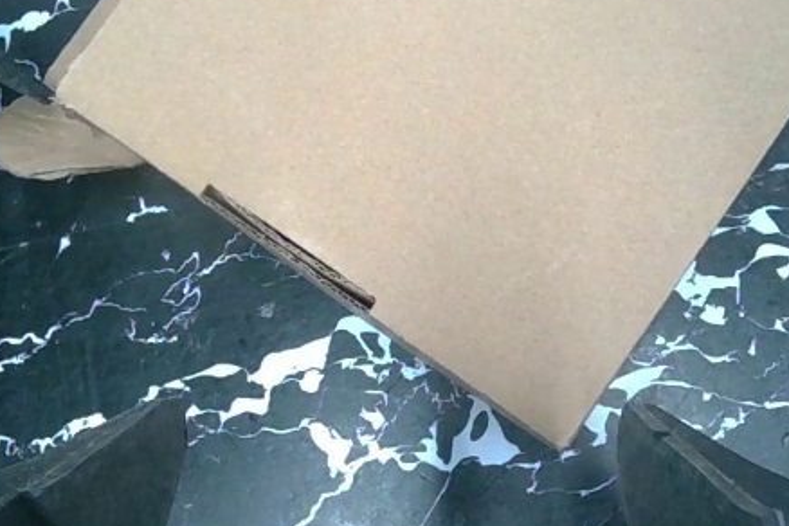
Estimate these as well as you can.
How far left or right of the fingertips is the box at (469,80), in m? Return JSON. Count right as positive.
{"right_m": 0.02}
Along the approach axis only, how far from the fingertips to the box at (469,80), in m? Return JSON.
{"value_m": 0.10}
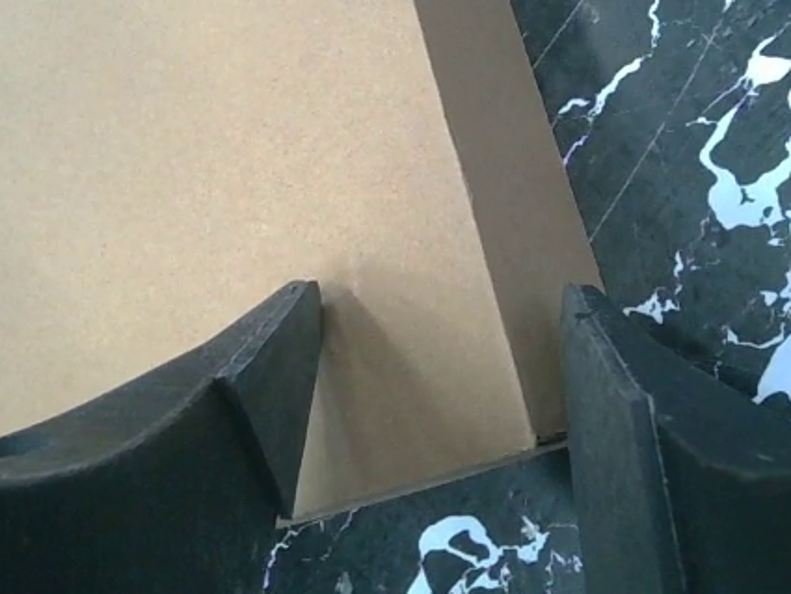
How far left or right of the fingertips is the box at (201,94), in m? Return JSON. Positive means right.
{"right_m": -0.05}
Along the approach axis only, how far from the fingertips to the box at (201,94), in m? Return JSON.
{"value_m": 0.05}
